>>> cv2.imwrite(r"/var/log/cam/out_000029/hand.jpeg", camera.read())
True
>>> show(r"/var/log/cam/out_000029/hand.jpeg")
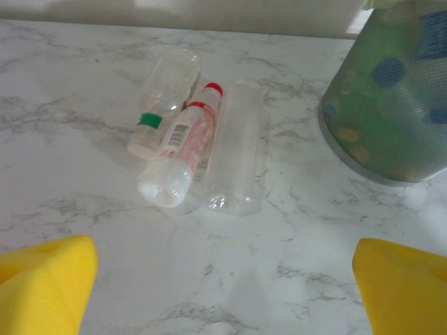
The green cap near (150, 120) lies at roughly 33.7 centimeters from the camera.
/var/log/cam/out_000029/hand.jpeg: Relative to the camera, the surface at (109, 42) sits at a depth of 45.5 centimeters.
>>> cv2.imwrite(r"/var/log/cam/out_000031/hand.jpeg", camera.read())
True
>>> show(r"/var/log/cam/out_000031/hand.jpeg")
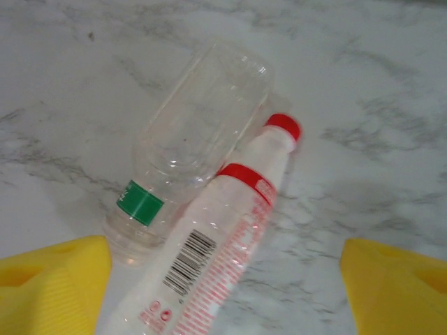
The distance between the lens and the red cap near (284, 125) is 21.4 centimeters.
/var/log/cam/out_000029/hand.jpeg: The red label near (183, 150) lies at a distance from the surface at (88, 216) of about 13.2 centimeters.
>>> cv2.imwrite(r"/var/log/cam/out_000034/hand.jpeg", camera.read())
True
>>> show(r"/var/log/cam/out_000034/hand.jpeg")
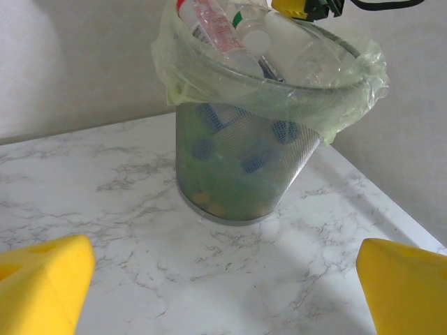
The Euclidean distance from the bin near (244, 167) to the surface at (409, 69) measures 45.7 centimeters.
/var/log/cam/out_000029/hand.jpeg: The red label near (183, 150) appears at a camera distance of 31.1 centimeters.
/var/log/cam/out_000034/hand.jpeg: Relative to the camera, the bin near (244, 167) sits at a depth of 37.5 centimeters.
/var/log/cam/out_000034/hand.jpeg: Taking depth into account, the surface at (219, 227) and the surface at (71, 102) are 38.8 centimeters apart.
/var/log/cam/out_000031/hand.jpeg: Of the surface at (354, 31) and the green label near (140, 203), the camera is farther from the surface at (354, 31).
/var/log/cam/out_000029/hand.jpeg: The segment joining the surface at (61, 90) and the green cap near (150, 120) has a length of 16.0 centimeters.
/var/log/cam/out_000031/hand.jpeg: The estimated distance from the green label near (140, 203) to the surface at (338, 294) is 16.9 centimeters.
